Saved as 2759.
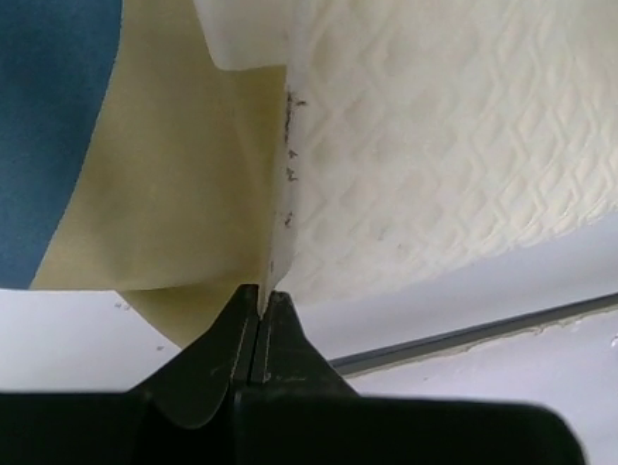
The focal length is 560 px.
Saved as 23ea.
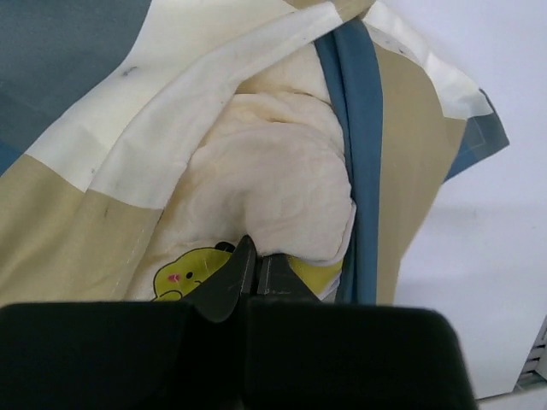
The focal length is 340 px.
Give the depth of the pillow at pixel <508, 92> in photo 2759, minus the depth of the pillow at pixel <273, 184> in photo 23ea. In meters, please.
0.041 metres.
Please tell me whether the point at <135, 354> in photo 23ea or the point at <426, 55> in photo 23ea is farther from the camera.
The point at <426, 55> in photo 23ea.
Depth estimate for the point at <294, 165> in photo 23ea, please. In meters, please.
About 0.168 metres.
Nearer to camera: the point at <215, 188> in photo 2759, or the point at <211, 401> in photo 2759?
The point at <211, 401> in photo 2759.
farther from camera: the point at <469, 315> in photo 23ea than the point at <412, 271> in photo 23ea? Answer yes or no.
Yes.
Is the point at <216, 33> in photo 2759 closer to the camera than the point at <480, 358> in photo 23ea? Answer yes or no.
Yes.
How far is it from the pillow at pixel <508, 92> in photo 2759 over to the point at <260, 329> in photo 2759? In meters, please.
About 0.146 metres.
